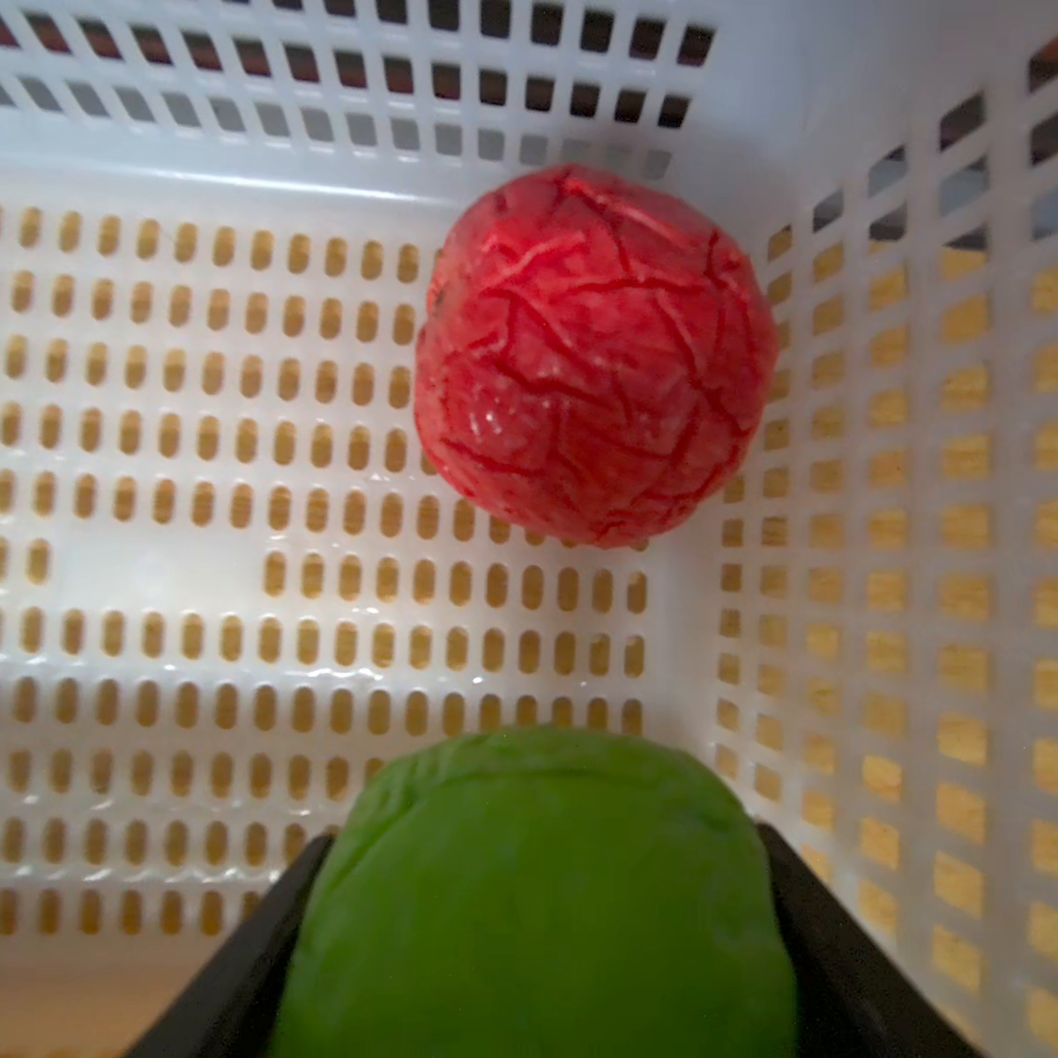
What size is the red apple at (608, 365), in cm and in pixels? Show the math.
Actual size ≈ 5.9 cm
Edge pixels: (428, 306), (760, 416)
Apparent size = √((760 − 428)² + (416 − 306)²) = 350 px
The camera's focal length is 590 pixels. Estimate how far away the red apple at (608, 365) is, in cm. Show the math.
Distance from the camera = focal length × actual size / apparent size = 590 × 5.9 / 350 = 9.9 cm
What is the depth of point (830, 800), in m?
0.111
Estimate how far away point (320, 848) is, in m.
0.090
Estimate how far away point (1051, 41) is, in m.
0.081
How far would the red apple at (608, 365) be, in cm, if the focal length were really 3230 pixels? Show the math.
Distance from the camera = focal length × actual size / apparent size = 3230 × 5.9 / 350 = 54.4 cm
